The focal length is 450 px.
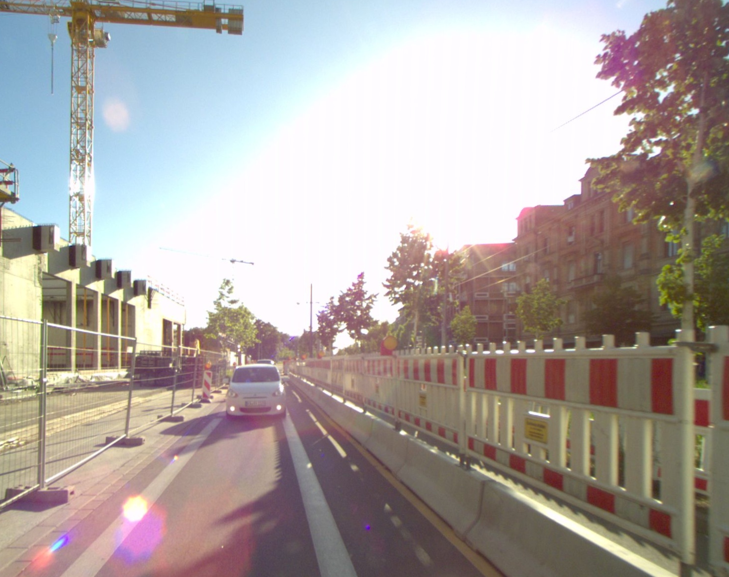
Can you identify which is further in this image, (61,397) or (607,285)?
(607,285)

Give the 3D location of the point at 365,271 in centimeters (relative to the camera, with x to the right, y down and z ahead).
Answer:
(-23, -80, 2603)

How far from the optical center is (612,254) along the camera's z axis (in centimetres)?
4599

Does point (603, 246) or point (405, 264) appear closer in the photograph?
point (405, 264)

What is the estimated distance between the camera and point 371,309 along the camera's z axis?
25.5 meters

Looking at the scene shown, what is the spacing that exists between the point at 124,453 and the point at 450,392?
5965mm

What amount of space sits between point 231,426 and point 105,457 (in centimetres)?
416

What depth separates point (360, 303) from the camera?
2615 cm

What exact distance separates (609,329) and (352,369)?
1288 inches

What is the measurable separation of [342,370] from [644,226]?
628cm

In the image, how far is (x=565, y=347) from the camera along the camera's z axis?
169ft

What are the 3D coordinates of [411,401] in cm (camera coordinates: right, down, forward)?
(53, 138, 559)

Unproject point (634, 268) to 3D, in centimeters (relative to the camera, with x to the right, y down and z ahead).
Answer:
(2117, -103, 4346)

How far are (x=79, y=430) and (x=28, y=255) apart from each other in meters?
13.0

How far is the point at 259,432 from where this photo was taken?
980 centimetres

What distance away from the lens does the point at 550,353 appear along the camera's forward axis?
59.3 m

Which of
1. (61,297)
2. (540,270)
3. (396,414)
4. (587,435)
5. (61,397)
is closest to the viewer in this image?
(587,435)

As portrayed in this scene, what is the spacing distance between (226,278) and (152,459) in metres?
29.5

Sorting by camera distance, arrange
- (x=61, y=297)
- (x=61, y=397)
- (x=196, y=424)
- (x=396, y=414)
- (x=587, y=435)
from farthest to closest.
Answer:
(x=61, y=297), (x=61, y=397), (x=196, y=424), (x=396, y=414), (x=587, y=435)

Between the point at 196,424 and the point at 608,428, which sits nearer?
the point at 608,428

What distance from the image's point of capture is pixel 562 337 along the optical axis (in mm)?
51716

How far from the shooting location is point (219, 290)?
35.0m

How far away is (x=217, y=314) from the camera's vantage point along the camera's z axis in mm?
34398
